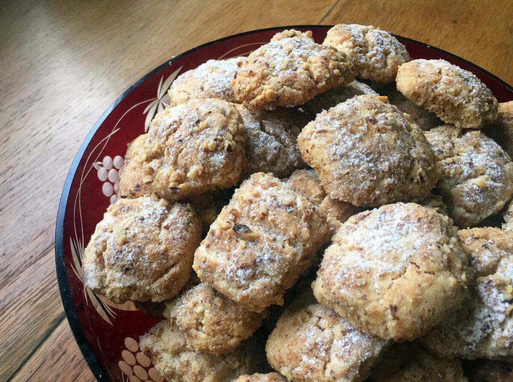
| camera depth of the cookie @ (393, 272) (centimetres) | 19 |
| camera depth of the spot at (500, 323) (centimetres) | 20 |
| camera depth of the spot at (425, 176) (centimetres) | 22 |
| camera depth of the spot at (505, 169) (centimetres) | 24 |
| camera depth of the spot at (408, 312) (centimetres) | 19 |
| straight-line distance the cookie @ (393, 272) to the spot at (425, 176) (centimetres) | 5 |
